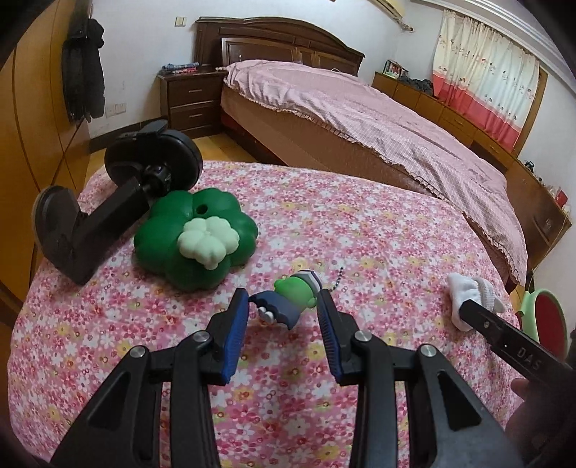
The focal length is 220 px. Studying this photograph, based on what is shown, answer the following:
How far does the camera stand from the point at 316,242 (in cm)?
18.9

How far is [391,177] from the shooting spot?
67.4cm

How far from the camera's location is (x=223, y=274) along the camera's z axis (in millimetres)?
141

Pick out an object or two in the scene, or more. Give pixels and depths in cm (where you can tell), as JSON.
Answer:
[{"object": "bead chain", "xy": [338, 279]}, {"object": "pink floral-print tablecloth", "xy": [324, 223], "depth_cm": 20.6}]

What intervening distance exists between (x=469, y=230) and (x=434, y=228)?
0.335 feet

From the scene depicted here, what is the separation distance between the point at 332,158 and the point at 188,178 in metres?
0.76

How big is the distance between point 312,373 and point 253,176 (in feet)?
0.66

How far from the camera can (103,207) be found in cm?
12.0

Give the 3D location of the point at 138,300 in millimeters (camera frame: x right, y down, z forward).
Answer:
(-100, 43, 123)

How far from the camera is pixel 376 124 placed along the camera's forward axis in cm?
78.8

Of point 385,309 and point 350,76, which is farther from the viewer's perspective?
point 350,76

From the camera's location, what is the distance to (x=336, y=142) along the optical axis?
79.3cm

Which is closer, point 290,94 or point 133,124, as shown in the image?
point 290,94

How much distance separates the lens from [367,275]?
175 millimetres

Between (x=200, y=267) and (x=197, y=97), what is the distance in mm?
1555

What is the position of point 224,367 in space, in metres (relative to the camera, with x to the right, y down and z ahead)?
(-0.021, 0.045, 0.066)

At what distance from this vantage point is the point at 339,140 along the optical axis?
30.64 inches

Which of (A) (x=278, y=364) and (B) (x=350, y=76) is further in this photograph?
(B) (x=350, y=76)
